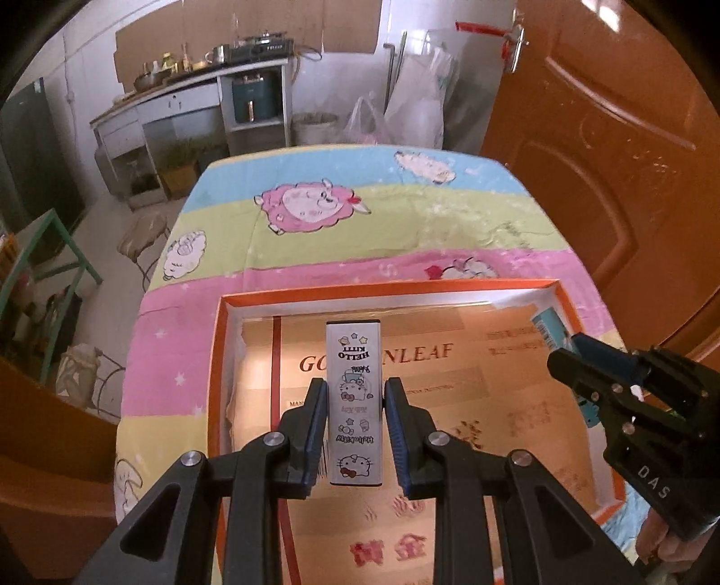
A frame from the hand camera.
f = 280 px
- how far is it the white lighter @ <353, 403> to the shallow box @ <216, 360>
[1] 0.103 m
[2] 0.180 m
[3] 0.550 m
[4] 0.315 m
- [1]
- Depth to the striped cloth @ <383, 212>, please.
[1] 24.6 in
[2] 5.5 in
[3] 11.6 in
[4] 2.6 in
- [3]
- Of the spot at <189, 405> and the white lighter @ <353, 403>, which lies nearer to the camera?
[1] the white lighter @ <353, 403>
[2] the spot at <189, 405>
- [1]
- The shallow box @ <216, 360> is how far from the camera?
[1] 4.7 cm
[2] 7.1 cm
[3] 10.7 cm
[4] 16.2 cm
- [4]
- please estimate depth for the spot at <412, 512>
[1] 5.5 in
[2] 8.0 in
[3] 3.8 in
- [1]
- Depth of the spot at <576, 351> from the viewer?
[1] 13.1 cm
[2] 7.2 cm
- [1]
